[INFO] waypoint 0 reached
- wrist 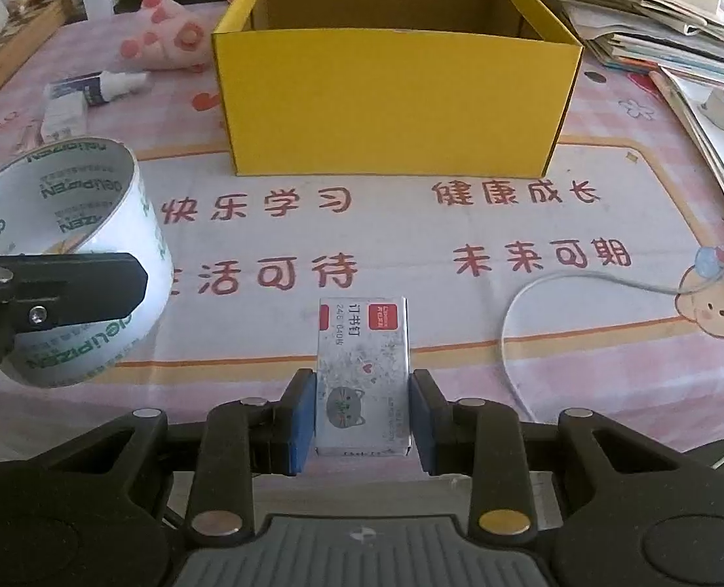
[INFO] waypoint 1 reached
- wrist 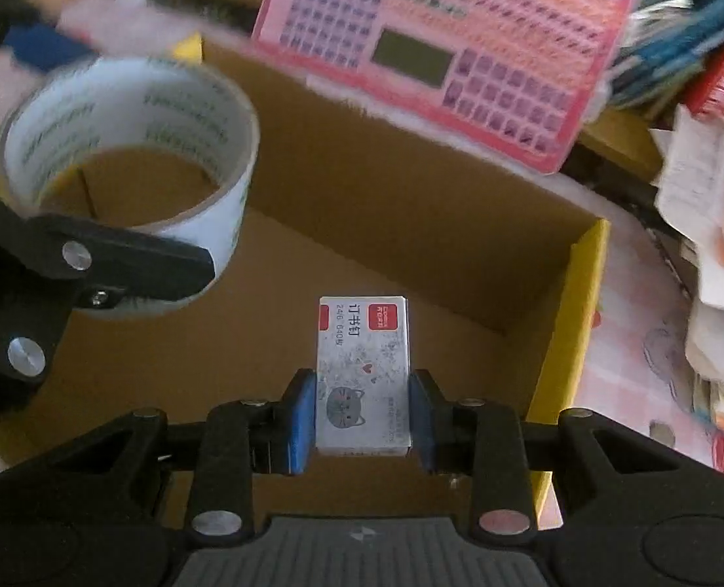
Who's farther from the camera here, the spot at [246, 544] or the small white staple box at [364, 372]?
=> the small white staple box at [364, 372]
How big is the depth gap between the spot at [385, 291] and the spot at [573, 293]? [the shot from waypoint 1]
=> 11.2 centimeters
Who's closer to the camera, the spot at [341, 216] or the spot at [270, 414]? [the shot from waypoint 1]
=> the spot at [270, 414]
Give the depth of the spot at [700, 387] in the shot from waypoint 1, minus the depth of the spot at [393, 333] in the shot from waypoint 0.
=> 14.7 centimeters
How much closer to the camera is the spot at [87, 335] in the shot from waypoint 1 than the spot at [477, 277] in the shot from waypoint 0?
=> 5.1 centimeters
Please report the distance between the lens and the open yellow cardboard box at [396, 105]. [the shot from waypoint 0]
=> 30.5 centimeters
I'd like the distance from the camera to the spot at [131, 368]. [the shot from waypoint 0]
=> 25.6 centimeters
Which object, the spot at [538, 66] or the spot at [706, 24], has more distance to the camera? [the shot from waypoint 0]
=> the spot at [706, 24]
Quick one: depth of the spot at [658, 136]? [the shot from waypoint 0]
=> 41.9 centimeters
